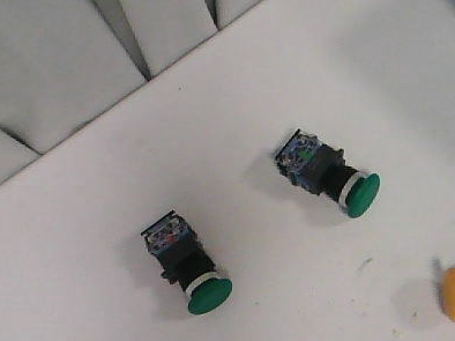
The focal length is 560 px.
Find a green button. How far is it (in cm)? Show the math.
Pixel: (215, 290)
Edges: (188, 310), (229, 280)
Size in the image = sqrt((229 - 188)**2 + (310 - 280)**2) = 51 px
Actual size ~ 3.7 cm
Distance from the camera = focal length * actual size / size in the image = 560 * 3.7 / 51 = 40.6 cm
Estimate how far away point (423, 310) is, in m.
0.416
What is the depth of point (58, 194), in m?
0.471
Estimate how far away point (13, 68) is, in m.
0.390
